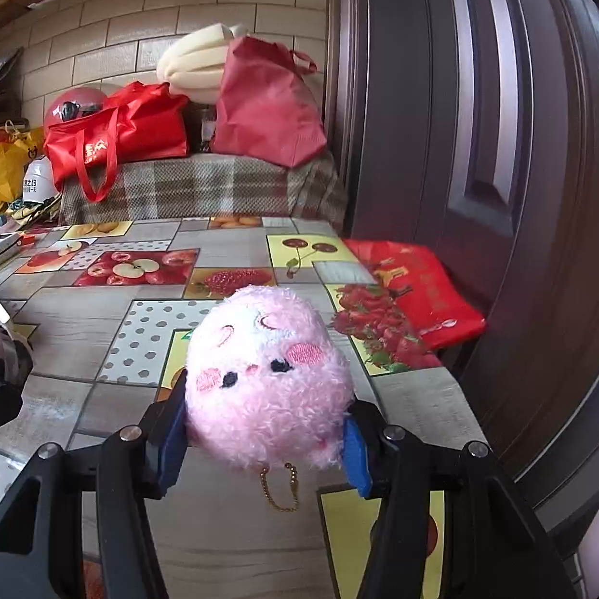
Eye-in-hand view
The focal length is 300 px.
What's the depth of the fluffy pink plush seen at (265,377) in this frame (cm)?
8.5 cm
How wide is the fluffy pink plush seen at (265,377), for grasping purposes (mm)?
54 mm
